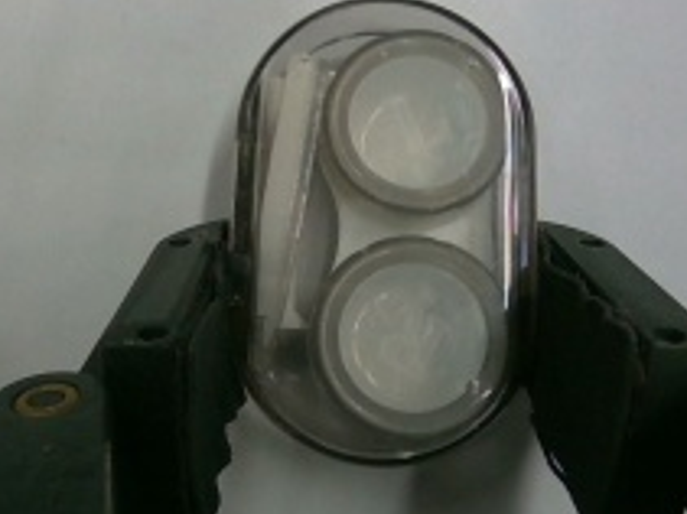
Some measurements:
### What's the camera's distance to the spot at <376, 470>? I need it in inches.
4.1

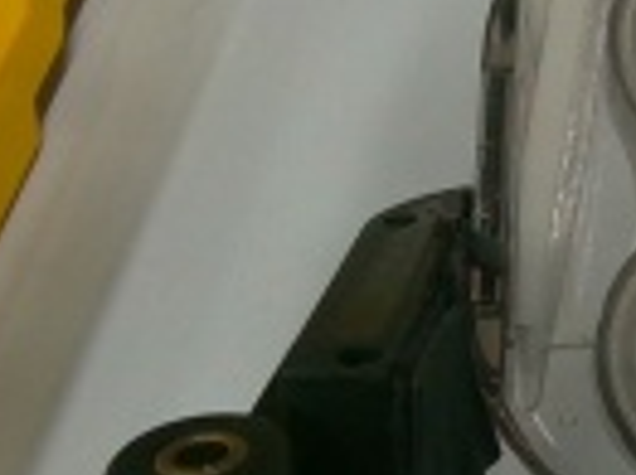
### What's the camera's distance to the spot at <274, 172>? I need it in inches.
10.0

